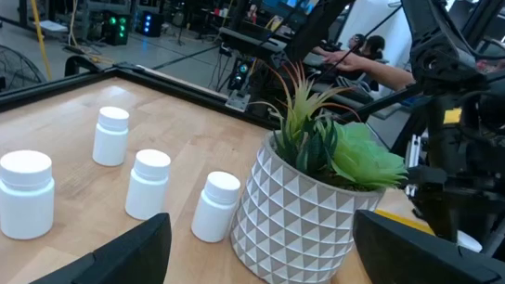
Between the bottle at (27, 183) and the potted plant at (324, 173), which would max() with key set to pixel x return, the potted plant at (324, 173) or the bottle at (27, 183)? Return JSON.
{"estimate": "the potted plant"}
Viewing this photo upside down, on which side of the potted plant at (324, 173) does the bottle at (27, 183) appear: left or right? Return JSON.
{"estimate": "right"}
